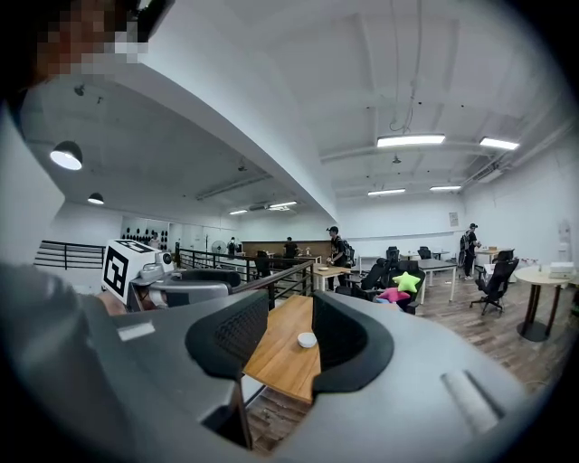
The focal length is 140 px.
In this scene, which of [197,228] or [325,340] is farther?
[197,228]

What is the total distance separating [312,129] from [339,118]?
1.991 ft

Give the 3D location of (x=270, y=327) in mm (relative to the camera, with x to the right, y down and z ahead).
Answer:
(-123, 664, 769)

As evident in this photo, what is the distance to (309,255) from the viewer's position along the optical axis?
19.627 ft

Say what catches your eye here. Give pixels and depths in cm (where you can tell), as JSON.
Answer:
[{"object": "bowl", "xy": [308, 340], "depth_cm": 60.4}, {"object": "table", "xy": [280, 357]}]

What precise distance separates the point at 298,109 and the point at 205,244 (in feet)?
20.038

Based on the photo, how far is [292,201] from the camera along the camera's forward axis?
212.52 inches

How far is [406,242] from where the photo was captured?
4.477m

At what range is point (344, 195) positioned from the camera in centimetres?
545.0

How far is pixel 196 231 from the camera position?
17.749 ft

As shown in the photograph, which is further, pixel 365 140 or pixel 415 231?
pixel 415 231

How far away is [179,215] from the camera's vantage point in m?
4.750

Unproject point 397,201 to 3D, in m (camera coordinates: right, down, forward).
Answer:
(4.526, -1.042, 4.781)

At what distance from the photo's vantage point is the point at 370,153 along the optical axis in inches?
111.57

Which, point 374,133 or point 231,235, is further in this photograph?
point 231,235

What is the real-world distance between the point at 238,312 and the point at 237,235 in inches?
267.30

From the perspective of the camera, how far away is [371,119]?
82.00 inches

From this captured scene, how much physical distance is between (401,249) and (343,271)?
12.987 feet
